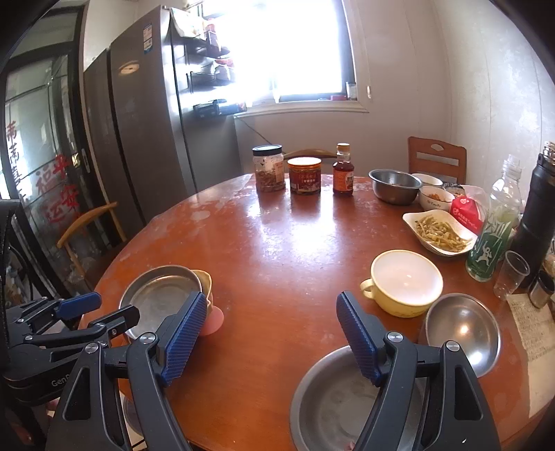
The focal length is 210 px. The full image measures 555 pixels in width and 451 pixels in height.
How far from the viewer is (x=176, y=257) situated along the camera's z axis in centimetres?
42.2

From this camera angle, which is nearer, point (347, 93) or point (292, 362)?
point (292, 362)

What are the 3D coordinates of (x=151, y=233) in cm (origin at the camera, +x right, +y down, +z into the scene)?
(-33.9, -1.1, 52.5)

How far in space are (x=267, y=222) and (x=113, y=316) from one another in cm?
41.0

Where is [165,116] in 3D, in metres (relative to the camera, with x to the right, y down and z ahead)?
(-0.506, -0.568, 0.794)

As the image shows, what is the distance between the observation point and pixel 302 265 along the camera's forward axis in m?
0.37

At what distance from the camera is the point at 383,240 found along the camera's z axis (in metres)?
0.40

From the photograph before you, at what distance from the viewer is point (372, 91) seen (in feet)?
3.34

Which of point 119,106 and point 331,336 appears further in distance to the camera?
point 119,106

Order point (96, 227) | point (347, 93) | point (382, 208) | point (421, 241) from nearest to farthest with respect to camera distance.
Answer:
1. point (421, 241)
2. point (382, 208)
3. point (347, 93)
4. point (96, 227)

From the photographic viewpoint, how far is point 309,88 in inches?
47.45

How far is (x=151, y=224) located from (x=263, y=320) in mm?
479

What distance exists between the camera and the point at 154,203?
112.5cm

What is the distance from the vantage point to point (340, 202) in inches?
22.25

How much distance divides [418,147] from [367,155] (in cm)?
38.3

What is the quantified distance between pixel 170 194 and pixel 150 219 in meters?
0.32

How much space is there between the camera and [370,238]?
41.1 cm

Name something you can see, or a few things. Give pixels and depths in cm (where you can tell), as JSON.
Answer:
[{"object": "steel bowl", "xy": [461, 333]}, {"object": "yellow handled bowl", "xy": [406, 281], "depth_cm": 27.8}, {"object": "steel basin", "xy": [336, 399], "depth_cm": 17.2}]
